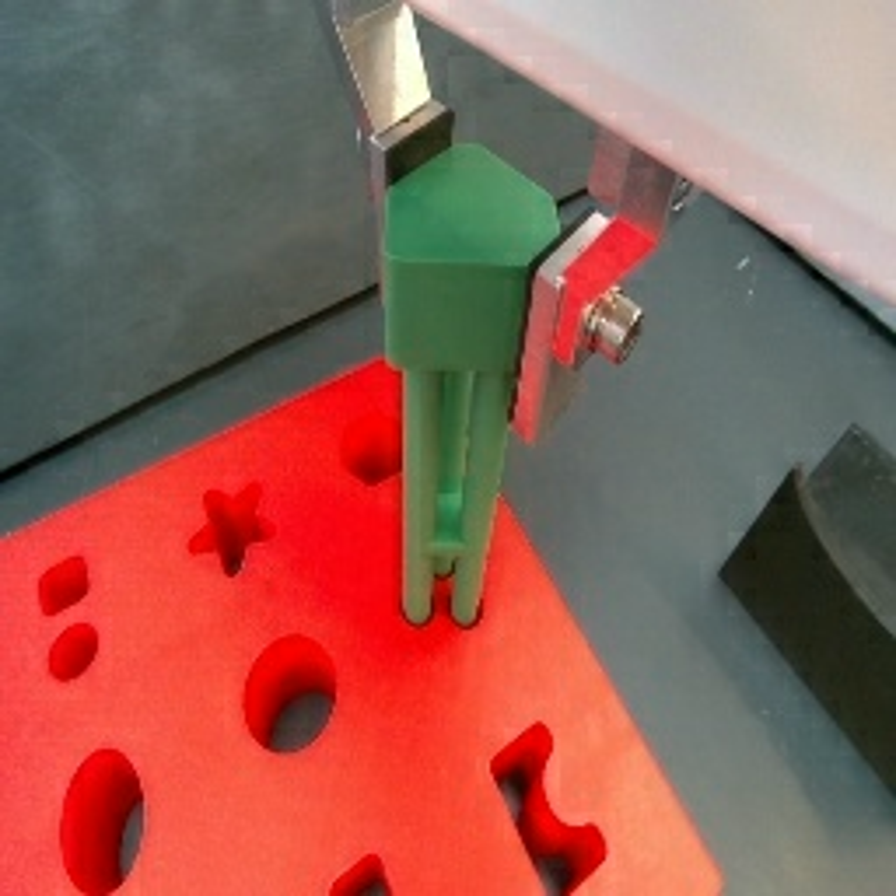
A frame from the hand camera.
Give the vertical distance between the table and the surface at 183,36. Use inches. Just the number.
4.5

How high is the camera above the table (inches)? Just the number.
10.3

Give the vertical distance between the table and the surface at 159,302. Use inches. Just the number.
1.3

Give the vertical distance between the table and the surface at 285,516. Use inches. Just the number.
1.9

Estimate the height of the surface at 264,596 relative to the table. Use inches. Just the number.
1.9

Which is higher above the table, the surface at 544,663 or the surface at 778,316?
surface at 544,663

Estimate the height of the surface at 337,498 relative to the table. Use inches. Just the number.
1.9

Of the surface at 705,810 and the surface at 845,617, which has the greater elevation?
surface at 845,617

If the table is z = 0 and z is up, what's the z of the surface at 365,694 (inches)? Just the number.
1.9

